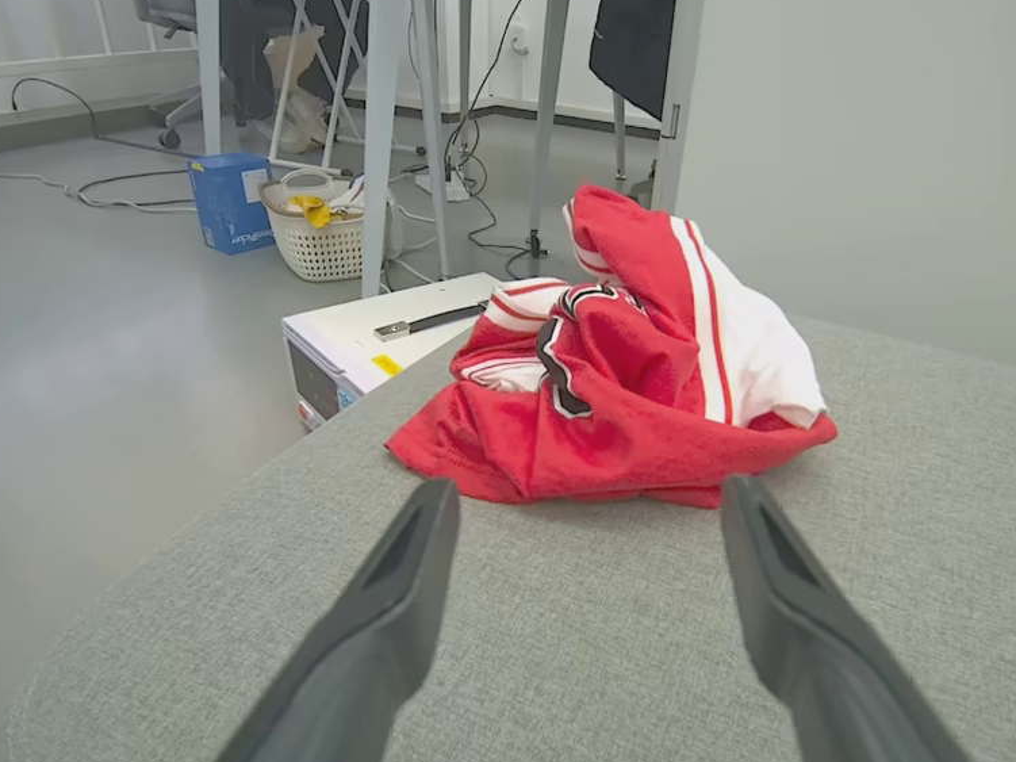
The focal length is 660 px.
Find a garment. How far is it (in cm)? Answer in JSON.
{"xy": [633, 391], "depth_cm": 25.9}
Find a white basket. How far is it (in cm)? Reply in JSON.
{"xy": [321, 249], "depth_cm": 120.6}
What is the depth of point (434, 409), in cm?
30.5
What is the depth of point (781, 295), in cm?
69.7
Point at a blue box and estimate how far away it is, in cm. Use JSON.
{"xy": [230, 175], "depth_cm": 126.7}
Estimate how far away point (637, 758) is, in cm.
19.7
